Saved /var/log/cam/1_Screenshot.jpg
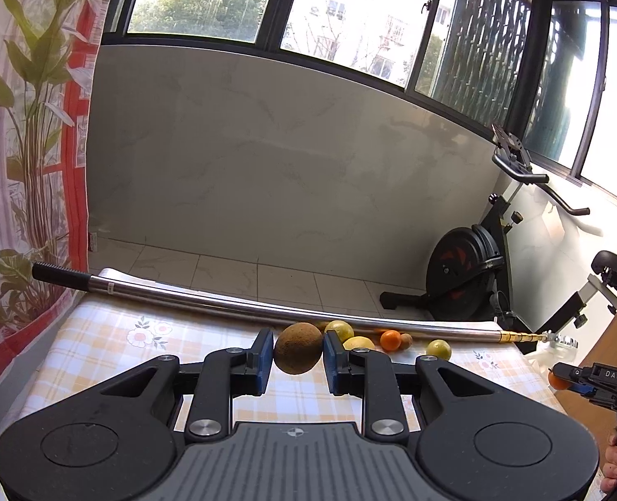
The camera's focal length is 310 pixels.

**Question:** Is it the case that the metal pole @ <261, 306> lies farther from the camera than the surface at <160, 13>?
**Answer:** No

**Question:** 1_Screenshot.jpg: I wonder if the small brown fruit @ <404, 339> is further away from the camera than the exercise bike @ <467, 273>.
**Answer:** No

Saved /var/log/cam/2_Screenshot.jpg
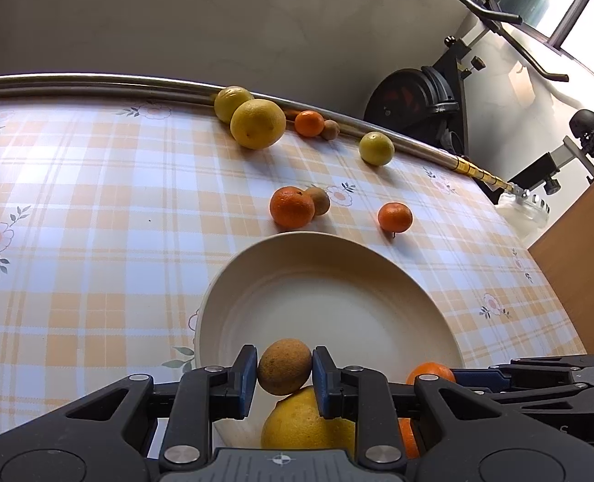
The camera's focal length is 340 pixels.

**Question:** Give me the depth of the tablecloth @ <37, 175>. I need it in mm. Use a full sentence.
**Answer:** The photo places the tablecloth @ <37, 175> at a depth of 223 mm.

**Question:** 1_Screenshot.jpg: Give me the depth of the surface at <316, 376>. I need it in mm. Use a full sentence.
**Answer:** The distance between the lens and the surface at <316, 376> is 419 mm.

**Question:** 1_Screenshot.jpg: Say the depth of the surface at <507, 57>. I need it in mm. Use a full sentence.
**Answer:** The estimated depth of the surface at <507, 57> from the camera is 1347 mm.

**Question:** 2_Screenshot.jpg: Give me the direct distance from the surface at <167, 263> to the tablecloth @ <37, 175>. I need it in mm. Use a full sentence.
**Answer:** distance from the surface at <167, 263> to the tablecloth @ <37, 175> is roughly 148 mm

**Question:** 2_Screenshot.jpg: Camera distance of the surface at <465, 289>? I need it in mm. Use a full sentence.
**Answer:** The scene depth at the surface at <465, 289> is 347 mm.

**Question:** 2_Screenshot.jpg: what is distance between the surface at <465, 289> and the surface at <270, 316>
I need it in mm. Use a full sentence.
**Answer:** Taking depth into account, the surface at <465, 289> and the surface at <270, 316> are 241 mm apart.

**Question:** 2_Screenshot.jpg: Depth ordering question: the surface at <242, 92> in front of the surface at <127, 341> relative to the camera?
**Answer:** No

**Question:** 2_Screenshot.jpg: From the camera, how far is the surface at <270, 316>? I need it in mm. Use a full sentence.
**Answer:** The surface at <270, 316> is at a depth of 222 mm.

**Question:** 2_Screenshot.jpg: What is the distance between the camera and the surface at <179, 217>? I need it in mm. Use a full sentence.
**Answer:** The camera is separated from the surface at <179, 217> by 254 mm.

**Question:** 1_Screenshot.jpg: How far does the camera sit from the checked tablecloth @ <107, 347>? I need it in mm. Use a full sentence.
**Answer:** The checked tablecloth @ <107, 347> sits 341 mm from the camera.

